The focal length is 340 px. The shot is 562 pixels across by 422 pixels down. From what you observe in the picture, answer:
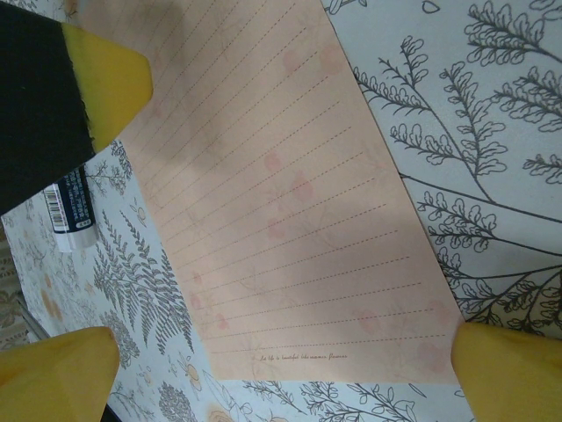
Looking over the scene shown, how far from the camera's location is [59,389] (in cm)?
7.1

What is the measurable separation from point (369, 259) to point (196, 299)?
0.11 meters

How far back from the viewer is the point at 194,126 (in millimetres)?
145

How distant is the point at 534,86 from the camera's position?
2.72 inches

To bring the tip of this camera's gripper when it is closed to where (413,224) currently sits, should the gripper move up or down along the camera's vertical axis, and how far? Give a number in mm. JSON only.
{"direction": "up", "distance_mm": 32}

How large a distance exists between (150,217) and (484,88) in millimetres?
169

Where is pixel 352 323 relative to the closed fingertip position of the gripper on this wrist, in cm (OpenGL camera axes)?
(2.2, -0.2, -2.2)

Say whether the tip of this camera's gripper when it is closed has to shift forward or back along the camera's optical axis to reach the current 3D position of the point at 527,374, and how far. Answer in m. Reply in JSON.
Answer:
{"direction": "back", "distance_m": 0.025}

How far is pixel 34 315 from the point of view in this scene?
0.52 metres

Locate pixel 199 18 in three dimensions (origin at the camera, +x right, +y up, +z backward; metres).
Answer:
(-0.031, 0.072, -0.127)

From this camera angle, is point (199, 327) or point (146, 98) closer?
point (146, 98)

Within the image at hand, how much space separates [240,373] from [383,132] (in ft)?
0.45

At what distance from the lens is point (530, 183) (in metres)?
0.07

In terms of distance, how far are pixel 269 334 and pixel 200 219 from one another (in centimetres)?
6.0

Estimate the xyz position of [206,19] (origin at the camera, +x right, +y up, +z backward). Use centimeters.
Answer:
(-2.8, 7.0, -12.5)

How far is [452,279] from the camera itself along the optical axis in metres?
0.09

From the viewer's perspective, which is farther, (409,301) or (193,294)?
(193,294)

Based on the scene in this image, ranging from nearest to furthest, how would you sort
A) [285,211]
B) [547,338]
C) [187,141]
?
[547,338]
[285,211]
[187,141]

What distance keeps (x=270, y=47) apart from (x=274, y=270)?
0.261ft

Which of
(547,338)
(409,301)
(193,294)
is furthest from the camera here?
(193,294)

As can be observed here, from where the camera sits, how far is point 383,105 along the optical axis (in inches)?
3.55

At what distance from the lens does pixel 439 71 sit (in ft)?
0.26

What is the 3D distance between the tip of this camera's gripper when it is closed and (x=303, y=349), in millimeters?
46

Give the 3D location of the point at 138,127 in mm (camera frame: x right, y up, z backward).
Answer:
(-75, 43, -175)

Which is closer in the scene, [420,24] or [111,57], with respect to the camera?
[420,24]

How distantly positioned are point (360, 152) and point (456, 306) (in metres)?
0.05

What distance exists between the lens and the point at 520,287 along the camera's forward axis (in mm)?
80
